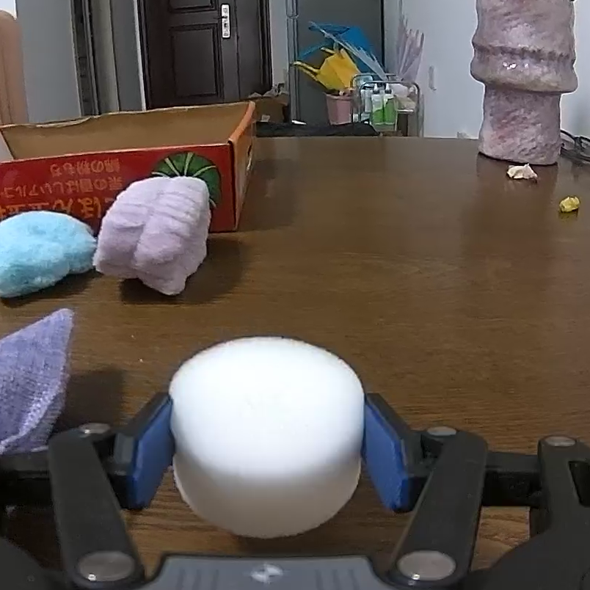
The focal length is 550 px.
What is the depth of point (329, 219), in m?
0.442
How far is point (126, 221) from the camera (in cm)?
30.6
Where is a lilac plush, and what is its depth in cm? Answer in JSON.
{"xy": [150, 239], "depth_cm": 30.5}
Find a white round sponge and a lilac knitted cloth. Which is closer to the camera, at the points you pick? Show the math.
White round sponge: at (268, 414), depth ≈ 12.6 cm
Lilac knitted cloth: at (4, 391), depth ≈ 17.7 cm
Comparison: 12.6 < 17.7
Answer: white round sponge
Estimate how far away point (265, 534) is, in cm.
12.5
